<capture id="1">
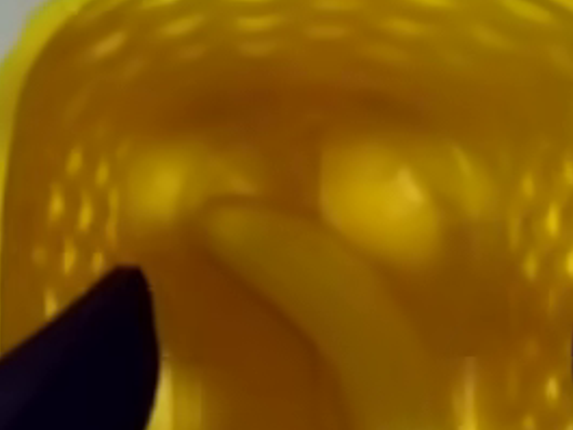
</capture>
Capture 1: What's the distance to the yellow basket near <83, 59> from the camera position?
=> approximately 8.3 in
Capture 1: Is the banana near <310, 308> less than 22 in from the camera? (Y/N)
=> Y
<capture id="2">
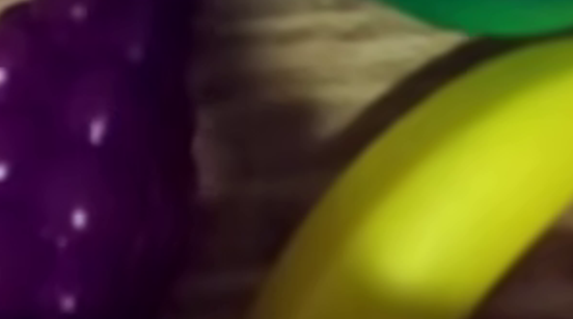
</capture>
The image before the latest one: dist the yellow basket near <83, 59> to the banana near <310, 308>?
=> approximately 4.5 in
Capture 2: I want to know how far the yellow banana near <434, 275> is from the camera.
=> approximately 4.4 in
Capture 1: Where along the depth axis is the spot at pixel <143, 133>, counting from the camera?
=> approximately 11.0 in
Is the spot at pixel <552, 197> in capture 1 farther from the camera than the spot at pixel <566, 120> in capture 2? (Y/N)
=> Y
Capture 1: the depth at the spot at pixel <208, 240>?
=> approximately 11.3 in
